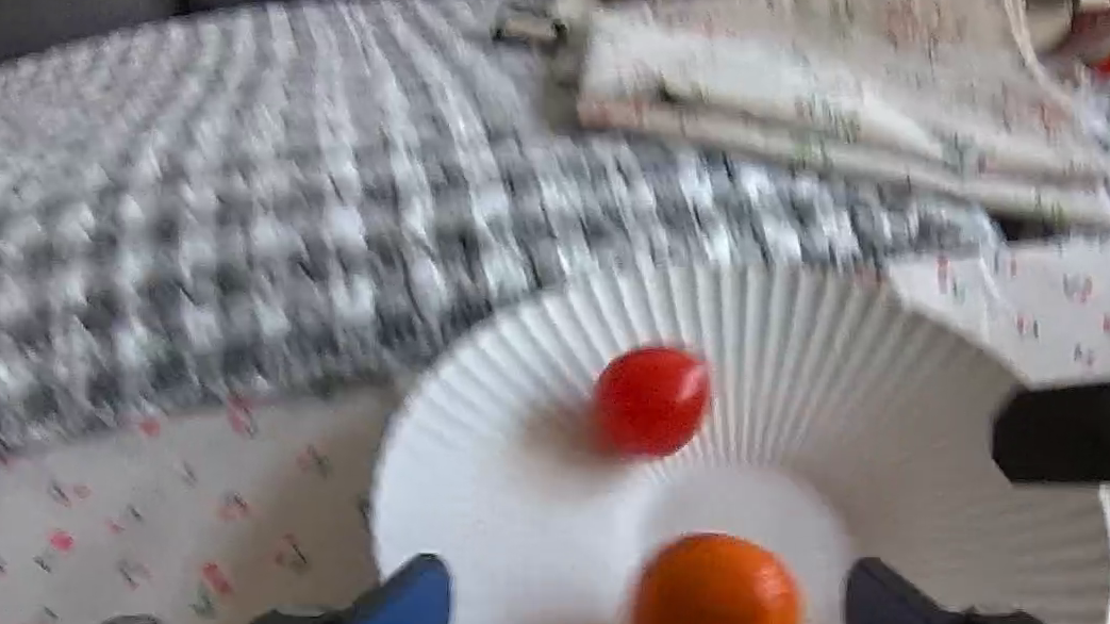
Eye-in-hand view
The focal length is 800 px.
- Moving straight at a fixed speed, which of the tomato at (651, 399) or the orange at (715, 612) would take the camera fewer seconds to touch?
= the orange
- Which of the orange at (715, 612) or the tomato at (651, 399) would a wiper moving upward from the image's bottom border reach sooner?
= the orange
